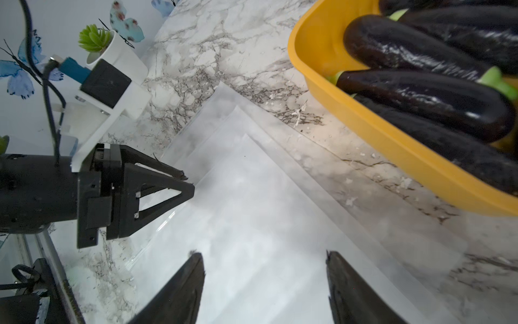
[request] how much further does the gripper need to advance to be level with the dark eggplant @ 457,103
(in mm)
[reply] Roughly 81 mm ahead of the tips.
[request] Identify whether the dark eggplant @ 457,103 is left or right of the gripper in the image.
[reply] Looks like right.
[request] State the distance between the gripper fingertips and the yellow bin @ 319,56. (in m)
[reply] The fingertips are 0.210 m from the yellow bin @ 319,56.
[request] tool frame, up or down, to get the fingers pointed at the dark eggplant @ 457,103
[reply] To aim directly at the dark eggplant @ 457,103, the end effector must shift, in its own frame, up.
